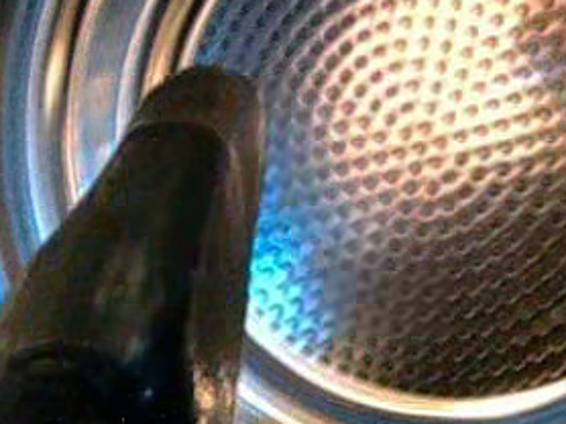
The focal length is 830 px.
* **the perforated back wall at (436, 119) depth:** 18.6 inches
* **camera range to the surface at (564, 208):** 18.3 inches
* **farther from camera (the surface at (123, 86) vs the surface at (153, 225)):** The surface at (123, 86)
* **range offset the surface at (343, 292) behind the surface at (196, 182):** 17.2 inches
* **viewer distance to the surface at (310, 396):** 20.1 inches
